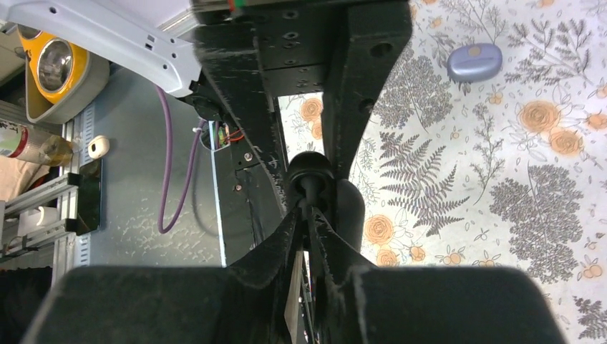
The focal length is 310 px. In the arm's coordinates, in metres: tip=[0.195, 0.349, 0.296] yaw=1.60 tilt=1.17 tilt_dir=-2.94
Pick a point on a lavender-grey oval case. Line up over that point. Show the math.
Lavender-grey oval case: at (474, 60)
Going straight down, the gripper lands at: (394, 241)
Offset right in the image: about 0.122 m
Offset up in the image: about 0.220 m
Image right, in the arm's axes = (cos(yaw), sin(yaw)) = (cos(1.60), sin(1.60)) = (-0.029, 1.000)
Image up, in the arm's axes = (-sin(yaw), cos(yaw)) = (-1.000, -0.029)
Move = offset right * image right + offset up * image up = 0.122 * (-0.029, 1.000) + 0.220 * (-1.000, -0.029) = (-0.224, 0.116) m
New position = tip + move = (0.195, 0.349) + (-0.224, 0.116) = (-0.029, 0.465) m
Length of the move = sqrt((-0.224)^2 + 0.116^2) = 0.252 m
Lined up before the move (within 0.02 m)? 0.252 >= 0.02, so no
